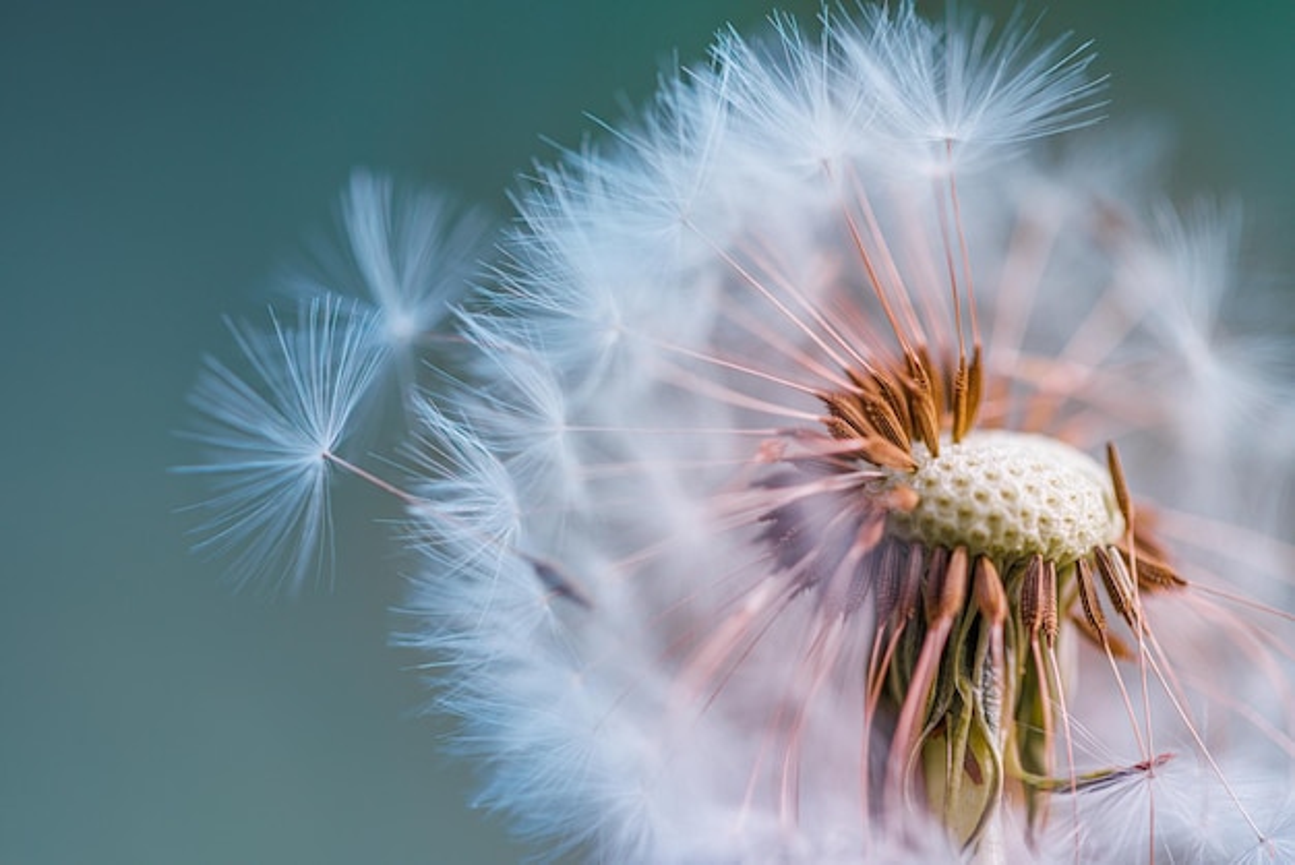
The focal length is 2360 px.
the pale yellow center depth estimate = 76 millimetres.
